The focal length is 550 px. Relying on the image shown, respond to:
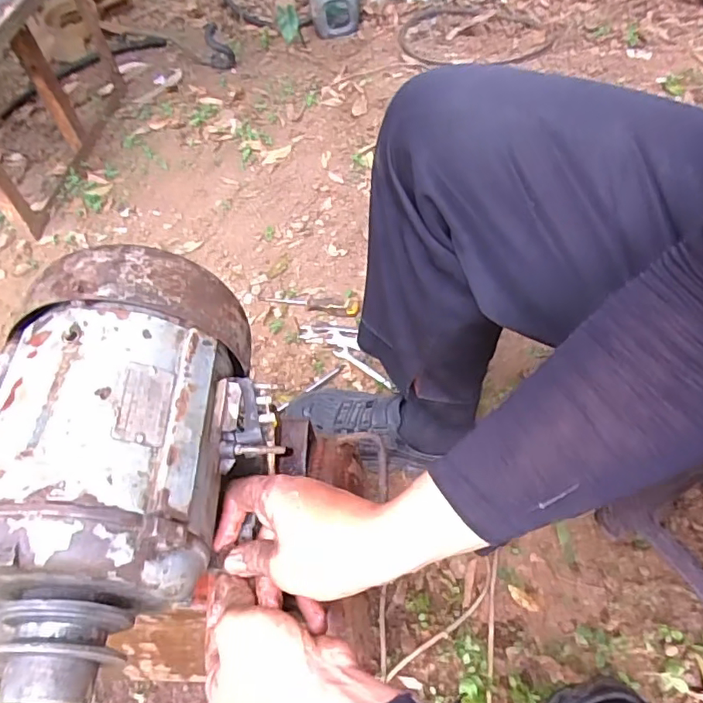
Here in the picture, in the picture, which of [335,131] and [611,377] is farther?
[335,131]

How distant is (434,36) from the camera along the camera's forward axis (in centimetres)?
143.1

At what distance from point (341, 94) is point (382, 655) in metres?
1.200

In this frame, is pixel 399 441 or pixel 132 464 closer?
pixel 132 464

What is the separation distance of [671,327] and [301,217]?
91.3 centimetres

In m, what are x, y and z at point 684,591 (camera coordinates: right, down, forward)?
(0.410, 0.297, 0.687)

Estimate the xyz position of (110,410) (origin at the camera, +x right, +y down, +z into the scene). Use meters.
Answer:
(-0.140, 0.034, 0.317)

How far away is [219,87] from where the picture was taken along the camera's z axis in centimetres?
137.9

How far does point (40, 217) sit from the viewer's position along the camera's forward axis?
110.9 centimetres

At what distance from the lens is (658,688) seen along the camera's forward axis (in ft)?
2.057

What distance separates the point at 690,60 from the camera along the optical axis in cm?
120.6

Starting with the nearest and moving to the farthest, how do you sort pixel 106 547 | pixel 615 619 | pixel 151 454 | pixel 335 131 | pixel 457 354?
pixel 106 547 → pixel 151 454 → pixel 457 354 → pixel 615 619 → pixel 335 131

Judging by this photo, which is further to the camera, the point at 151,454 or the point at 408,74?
the point at 408,74

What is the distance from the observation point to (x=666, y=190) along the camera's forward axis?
37.9 centimetres

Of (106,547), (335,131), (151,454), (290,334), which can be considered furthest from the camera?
(335,131)

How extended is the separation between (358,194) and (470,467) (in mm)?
914

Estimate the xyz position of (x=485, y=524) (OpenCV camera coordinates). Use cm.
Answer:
(8.1, 10.4, 33.3)

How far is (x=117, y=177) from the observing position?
46.65 inches

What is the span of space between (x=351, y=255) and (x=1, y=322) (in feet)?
2.123

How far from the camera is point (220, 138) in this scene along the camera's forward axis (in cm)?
124.7

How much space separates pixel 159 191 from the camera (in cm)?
116.1

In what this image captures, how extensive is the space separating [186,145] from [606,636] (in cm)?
119.1

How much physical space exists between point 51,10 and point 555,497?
181.4 centimetres
